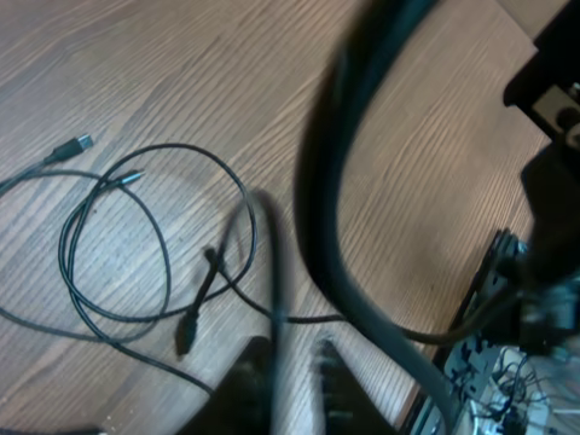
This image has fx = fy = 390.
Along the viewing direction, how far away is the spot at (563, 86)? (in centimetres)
10.6 cm

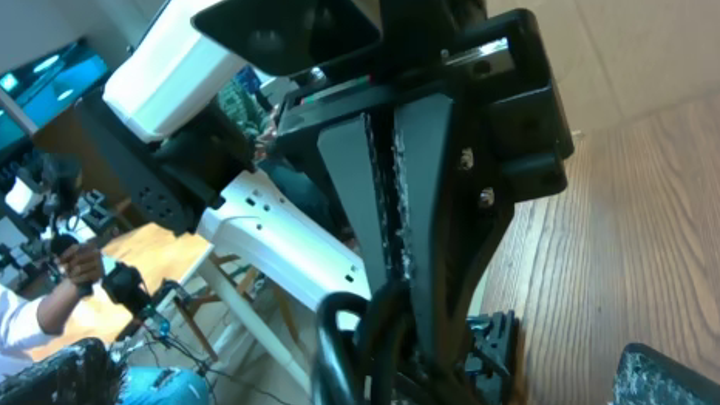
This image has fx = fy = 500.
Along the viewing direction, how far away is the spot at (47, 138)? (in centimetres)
396.6 cm

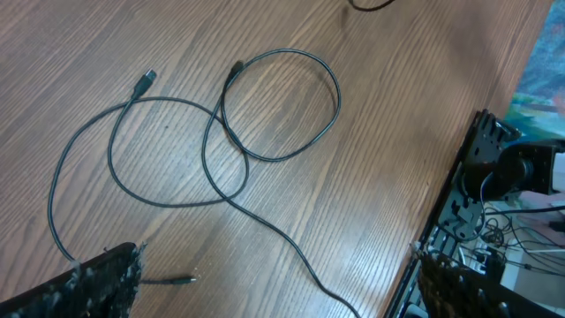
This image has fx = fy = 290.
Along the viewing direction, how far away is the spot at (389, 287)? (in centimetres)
45.6 cm

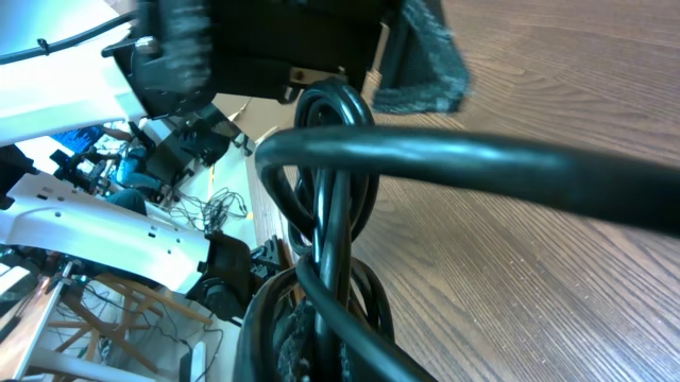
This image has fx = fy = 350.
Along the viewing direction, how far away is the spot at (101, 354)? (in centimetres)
240.0 cm

